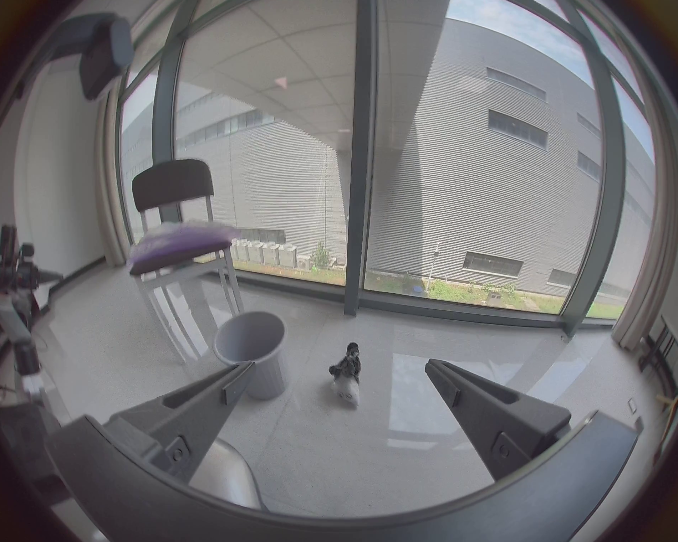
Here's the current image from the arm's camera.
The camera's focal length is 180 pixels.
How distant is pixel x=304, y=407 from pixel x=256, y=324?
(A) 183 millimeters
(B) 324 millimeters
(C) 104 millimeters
(B) 324 millimeters
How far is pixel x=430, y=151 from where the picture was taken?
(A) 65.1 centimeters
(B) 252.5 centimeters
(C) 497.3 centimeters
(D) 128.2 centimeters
(A) 65.1 centimeters
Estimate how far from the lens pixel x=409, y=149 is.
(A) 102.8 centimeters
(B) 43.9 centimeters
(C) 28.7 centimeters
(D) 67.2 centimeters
(D) 67.2 centimeters
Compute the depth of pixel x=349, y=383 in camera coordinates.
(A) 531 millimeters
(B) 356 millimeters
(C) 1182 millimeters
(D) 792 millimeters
(A) 531 millimeters
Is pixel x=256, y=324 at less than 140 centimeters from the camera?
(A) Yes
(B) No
(A) Yes
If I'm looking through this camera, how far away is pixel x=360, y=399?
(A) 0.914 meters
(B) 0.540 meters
(B) 0.540 meters
